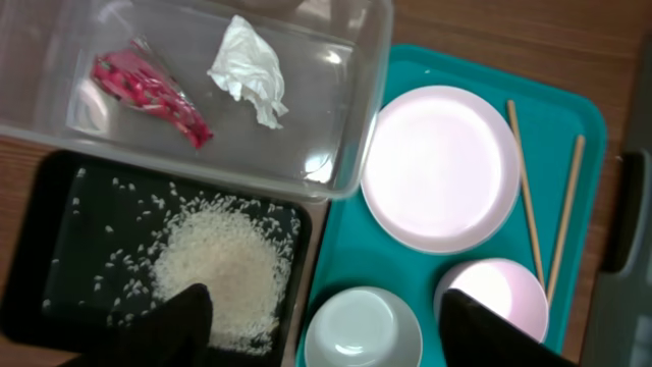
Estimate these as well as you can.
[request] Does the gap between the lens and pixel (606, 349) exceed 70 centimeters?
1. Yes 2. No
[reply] 2.
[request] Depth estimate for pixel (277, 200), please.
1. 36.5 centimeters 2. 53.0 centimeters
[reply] 1.
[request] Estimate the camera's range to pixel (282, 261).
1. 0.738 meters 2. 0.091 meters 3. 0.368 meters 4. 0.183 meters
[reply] 3.
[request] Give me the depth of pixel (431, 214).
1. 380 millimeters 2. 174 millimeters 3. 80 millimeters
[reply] 1.
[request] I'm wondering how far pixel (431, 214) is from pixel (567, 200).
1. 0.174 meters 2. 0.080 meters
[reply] 1.
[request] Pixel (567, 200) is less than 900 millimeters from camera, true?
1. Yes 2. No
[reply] 1.
